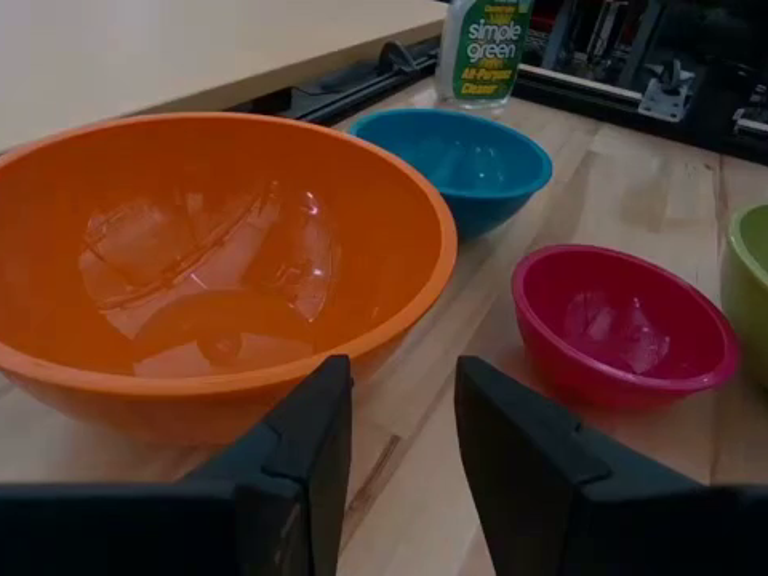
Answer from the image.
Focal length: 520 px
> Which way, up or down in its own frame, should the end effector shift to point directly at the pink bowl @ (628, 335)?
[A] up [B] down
[B] down
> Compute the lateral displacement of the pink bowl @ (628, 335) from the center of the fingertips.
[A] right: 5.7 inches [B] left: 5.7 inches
[A] right: 5.7 inches
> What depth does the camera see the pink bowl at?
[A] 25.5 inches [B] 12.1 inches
[B] 12.1 inches
